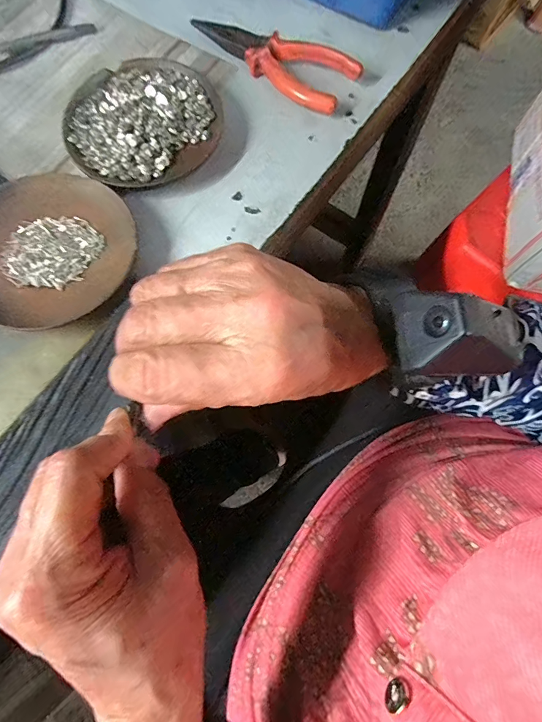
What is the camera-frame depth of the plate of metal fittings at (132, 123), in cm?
28.6
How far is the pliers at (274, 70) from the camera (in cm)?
30.8
